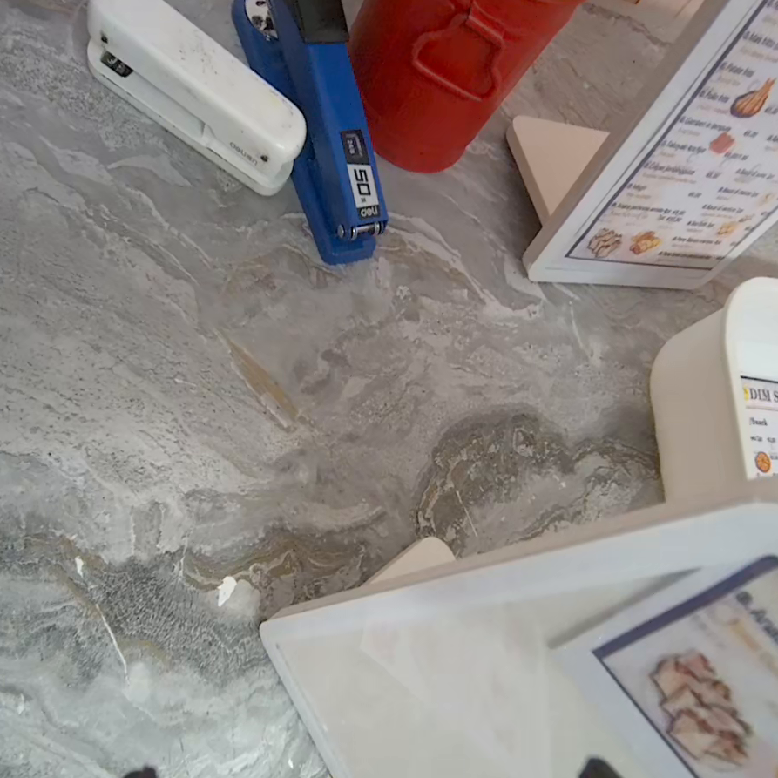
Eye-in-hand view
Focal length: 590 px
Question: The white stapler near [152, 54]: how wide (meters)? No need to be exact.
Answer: approx. 0.04 m

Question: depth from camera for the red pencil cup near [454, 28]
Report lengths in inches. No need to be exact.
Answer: approx. 10 in

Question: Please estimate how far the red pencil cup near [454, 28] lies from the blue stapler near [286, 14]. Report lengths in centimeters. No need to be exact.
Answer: approx. 8 cm

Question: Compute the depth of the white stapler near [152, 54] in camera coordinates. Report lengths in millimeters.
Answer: approx. 257 mm

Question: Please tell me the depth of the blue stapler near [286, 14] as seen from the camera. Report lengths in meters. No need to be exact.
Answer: approx. 0.28 m

